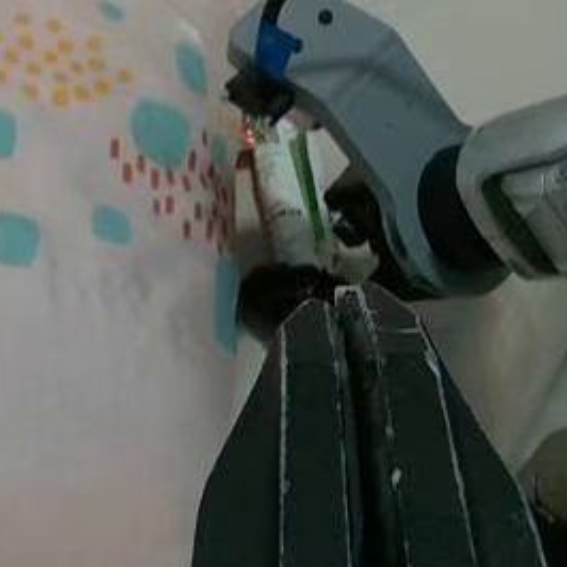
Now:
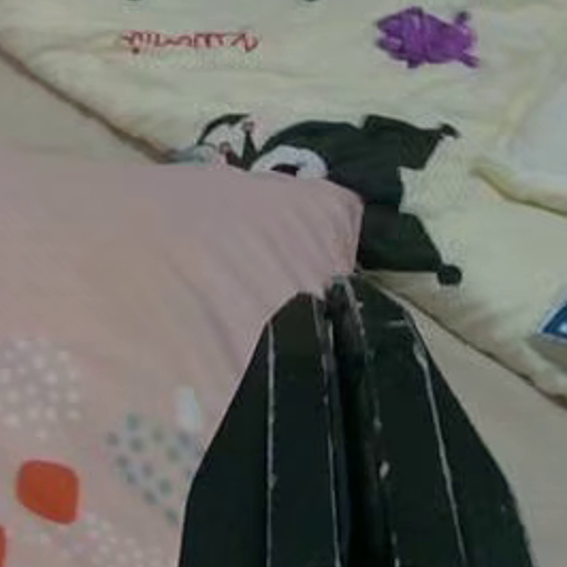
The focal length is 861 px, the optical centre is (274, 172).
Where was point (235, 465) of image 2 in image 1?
on the gripper
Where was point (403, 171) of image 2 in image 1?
out of view
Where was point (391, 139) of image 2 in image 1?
out of view
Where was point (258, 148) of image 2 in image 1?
out of view
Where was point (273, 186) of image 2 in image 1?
out of view
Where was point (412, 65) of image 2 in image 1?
out of view
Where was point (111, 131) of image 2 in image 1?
out of view
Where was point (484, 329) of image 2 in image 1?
out of view
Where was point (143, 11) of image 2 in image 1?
out of view
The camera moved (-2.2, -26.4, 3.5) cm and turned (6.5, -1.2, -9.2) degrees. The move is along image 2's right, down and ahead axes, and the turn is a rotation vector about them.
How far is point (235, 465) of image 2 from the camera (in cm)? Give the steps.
Same point in image 1: it moves with the camera, so can't triangulate
Depth by eye ≈ 8.0 cm
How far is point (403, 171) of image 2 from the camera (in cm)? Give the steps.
Same point in image 1: out of view, so can't triangulate
Depth by eye ≈ 75.7 cm
